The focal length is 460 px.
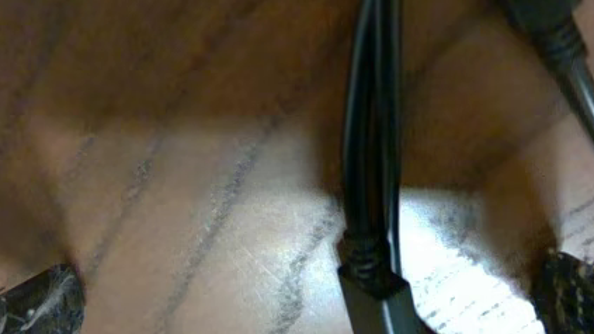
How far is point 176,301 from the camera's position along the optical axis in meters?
0.100

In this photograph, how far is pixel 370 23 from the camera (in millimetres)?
71

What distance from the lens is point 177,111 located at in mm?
80

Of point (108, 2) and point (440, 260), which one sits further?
point (440, 260)

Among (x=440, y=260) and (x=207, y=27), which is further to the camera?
(x=440, y=260)

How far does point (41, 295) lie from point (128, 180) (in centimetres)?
2.5

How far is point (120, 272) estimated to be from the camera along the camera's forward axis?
9.7 cm

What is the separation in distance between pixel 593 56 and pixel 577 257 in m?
0.043

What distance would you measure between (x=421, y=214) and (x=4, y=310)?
0.243 ft

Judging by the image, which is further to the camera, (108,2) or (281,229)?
(281,229)

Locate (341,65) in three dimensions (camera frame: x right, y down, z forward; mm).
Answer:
(8, -17, 76)

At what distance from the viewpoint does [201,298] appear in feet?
0.327

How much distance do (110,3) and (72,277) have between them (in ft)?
0.183

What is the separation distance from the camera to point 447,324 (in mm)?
102

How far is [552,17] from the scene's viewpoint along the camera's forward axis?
0.066 meters

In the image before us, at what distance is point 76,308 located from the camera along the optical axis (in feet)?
0.316

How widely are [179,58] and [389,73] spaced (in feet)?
0.115

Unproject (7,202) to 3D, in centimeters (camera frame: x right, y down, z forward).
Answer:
(-5.6, 0.7, 8.9)

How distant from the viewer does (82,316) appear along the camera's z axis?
99 mm

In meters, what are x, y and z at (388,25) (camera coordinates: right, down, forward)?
(0.014, -0.022, 0.070)

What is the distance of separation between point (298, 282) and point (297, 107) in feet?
0.128
